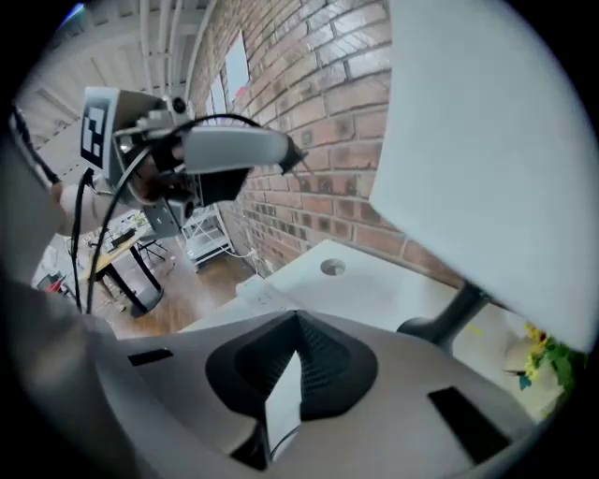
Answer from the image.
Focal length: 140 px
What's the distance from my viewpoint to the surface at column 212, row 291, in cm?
approx. 129.0 cm

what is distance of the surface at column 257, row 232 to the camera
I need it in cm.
approx. 86.7 cm

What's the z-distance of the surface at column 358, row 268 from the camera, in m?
approx. 0.298 m

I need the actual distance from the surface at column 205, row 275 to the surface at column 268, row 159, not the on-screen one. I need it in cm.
approx. 189.8 cm

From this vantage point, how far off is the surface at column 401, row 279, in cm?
approx. 24.5 cm

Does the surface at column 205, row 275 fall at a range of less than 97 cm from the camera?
no

